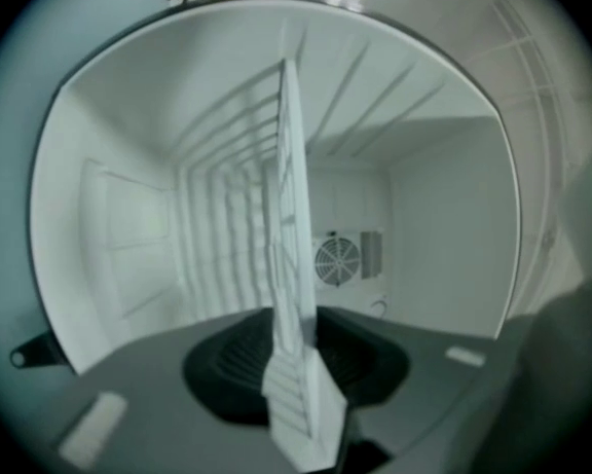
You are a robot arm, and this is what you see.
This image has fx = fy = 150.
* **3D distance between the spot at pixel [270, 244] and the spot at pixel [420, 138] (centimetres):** 26.5
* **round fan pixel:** [332, 262]
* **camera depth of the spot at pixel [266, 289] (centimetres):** 23.8
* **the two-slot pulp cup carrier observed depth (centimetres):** no two-slot pulp cup carrier in view
